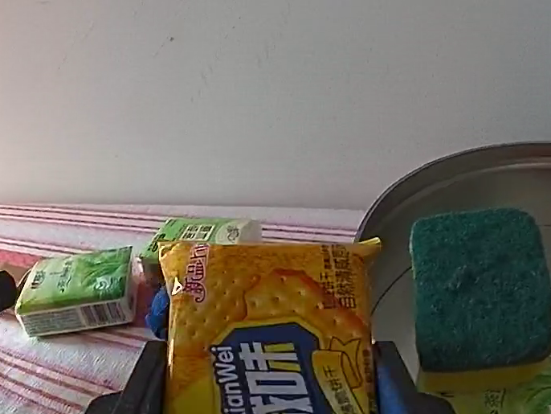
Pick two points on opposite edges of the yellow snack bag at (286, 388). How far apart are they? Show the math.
Real size ≈ 4.6 cm
Opposite edges: (165, 389), (374, 388)
Apparent size = √((374 − 165)² + (389 − 388)²) = 209 px
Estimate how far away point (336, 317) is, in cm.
11.6
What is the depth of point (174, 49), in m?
0.359
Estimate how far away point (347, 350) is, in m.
0.111
